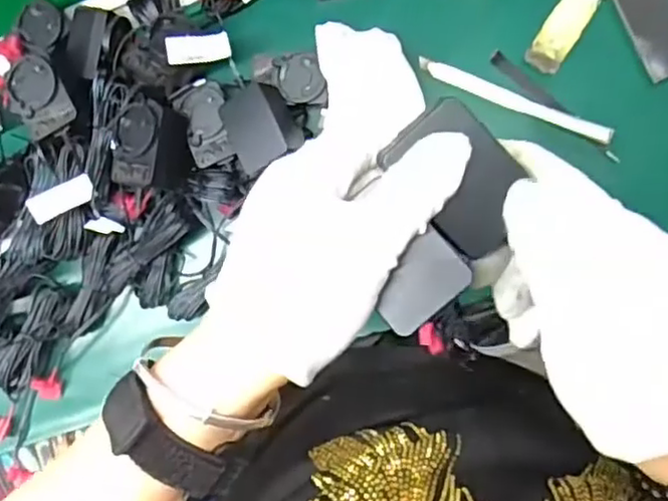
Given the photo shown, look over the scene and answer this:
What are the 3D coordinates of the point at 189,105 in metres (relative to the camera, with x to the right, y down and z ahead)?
(-0.109, -0.109, 0.494)

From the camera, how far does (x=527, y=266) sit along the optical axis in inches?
10.18

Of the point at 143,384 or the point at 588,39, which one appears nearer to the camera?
the point at 143,384

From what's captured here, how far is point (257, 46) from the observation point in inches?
21.32

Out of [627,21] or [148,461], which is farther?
[627,21]

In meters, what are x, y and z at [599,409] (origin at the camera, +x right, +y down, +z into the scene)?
(0.098, 0.059, 0.256)

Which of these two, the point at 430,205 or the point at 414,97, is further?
the point at 414,97

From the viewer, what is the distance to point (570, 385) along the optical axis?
0.259 m

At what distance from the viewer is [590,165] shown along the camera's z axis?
1.606 feet

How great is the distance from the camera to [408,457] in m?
0.269

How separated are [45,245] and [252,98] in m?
0.202

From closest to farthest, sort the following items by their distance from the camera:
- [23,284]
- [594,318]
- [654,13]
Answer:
[594,318]
[654,13]
[23,284]

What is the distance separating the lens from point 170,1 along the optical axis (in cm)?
51.4

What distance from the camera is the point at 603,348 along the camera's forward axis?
0.252 metres

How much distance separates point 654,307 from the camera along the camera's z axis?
24.6 centimetres

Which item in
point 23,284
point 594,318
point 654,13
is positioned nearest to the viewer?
point 594,318

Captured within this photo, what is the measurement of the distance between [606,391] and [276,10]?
396 millimetres

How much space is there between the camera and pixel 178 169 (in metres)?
0.501

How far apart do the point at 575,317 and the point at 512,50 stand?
29.2 cm

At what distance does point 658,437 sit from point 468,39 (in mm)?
337

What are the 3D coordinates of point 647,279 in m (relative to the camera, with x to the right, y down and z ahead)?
(0.113, 0.010, 0.248)

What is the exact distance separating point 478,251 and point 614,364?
0.208 feet

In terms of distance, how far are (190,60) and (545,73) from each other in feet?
0.840
